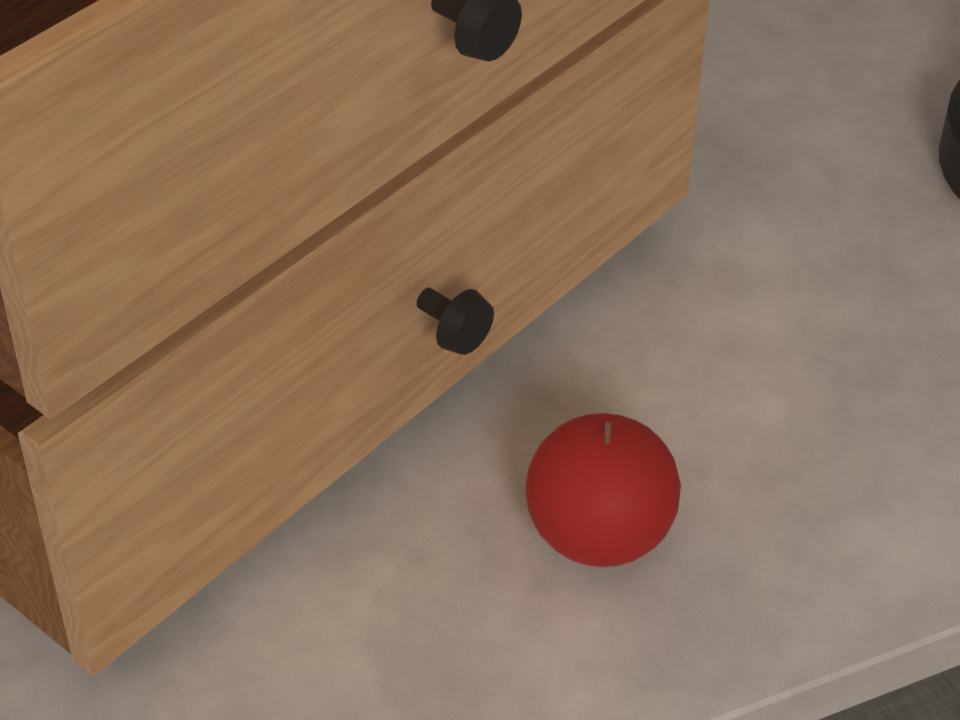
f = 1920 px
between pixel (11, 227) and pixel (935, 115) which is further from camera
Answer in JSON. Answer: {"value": "pixel (935, 115)"}
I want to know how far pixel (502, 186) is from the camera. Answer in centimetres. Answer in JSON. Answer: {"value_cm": 80.3}
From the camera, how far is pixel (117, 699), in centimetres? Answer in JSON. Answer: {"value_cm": 75.8}
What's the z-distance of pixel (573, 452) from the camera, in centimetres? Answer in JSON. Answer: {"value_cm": 77.5}
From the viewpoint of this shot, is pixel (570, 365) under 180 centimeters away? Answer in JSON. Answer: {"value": true}
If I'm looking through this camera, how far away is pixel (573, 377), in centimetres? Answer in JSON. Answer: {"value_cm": 88.5}
